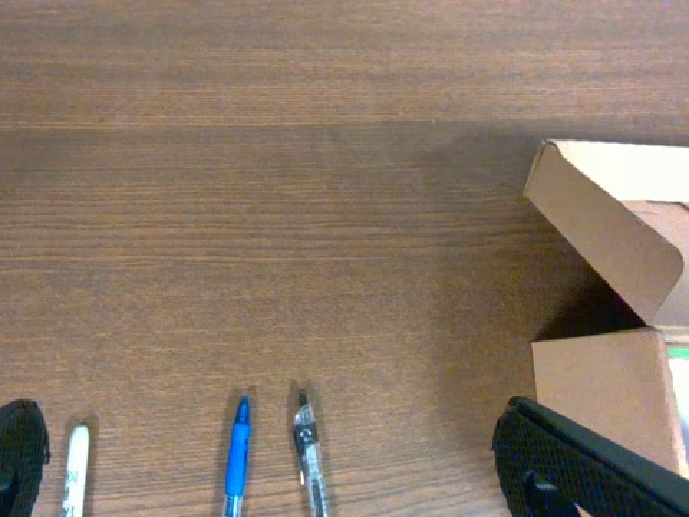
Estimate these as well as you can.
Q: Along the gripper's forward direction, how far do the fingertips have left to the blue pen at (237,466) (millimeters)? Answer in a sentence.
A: The along-axis distance from the fingertips to the blue pen at (237,466) works out to 125 mm.
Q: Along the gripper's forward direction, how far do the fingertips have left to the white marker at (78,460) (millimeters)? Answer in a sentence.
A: The along-axis distance from the fingertips to the white marker at (78,460) works out to 125 mm.
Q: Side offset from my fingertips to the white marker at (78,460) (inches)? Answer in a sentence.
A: The horizontal offset in the image from the tool tip to the white marker at (78,460) is 4.7 in left.
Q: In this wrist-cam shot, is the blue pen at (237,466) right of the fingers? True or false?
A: false
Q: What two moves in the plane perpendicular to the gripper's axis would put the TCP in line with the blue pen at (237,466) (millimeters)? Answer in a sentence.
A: To line the gripper up with the blue pen at (237,466) in its own frame, it should move 25 mm left and 162 mm down.
